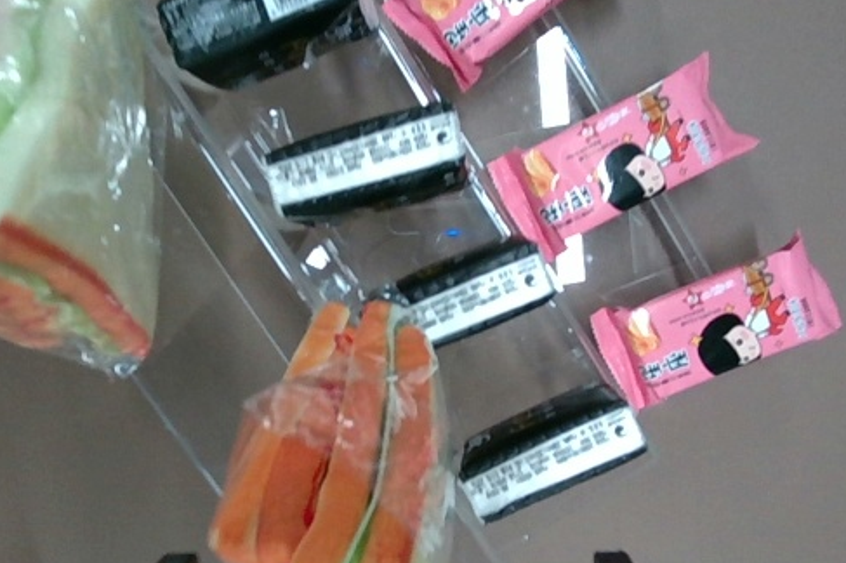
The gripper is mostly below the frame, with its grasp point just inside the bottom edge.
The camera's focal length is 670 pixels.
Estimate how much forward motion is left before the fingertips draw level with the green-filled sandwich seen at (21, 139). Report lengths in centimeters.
I'd say 1.5 centimeters.

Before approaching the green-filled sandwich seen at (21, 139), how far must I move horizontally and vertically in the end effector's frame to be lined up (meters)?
It's 0.091 meters left and 0.097 meters up.

